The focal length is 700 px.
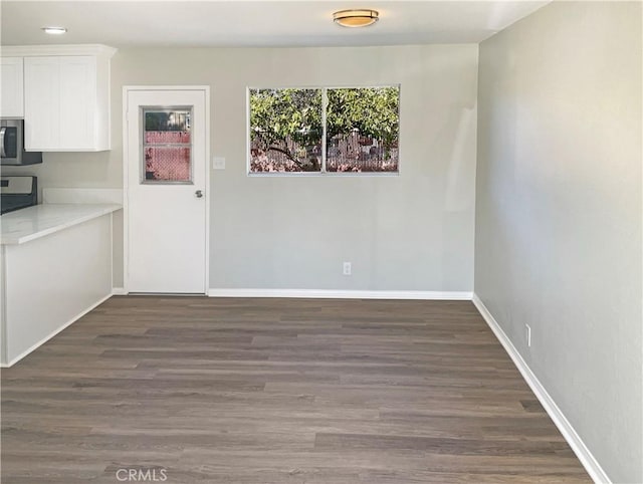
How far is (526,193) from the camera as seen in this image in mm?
4258

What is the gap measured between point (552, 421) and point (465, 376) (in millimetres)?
771

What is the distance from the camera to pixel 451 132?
19.9 ft

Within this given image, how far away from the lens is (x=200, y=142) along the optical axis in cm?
618

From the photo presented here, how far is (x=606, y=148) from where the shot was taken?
9.52ft

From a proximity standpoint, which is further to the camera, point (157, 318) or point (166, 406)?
point (157, 318)

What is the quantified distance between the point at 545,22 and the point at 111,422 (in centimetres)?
318

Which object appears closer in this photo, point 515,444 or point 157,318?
point 515,444

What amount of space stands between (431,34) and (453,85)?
2.73ft

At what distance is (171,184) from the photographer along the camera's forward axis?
6246mm

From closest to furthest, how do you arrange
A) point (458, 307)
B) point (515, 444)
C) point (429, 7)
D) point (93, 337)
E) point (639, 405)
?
1. point (639, 405)
2. point (515, 444)
3. point (429, 7)
4. point (93, 337)
5. point (458, 307)

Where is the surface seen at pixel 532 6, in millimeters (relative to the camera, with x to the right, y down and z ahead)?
(1215, -1353, 4020)

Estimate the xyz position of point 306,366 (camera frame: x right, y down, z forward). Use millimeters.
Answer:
(-93, 789, 4449)

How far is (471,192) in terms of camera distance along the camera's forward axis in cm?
610

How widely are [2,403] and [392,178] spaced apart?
3620 millimetres

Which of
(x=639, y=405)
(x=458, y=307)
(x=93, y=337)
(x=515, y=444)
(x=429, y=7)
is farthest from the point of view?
(x=458, y=307)

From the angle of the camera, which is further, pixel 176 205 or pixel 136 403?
pixel 176 205

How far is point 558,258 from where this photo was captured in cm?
356

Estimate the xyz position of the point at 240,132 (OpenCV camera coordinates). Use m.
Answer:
(-0.71, -0.96, 6.13)

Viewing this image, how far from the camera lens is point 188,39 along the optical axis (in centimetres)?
546

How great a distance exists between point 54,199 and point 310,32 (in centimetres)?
284

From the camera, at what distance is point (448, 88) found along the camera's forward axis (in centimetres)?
601

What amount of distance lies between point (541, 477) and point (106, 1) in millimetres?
3362
